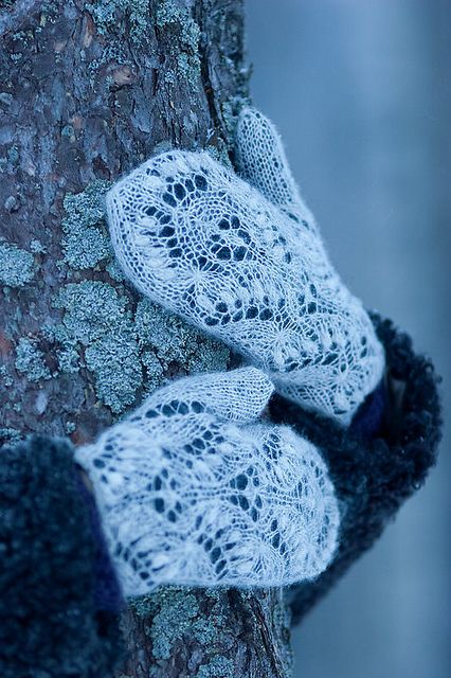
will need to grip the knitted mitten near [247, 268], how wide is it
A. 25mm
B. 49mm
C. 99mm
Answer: C
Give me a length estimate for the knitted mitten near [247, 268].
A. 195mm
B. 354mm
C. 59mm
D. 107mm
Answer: A
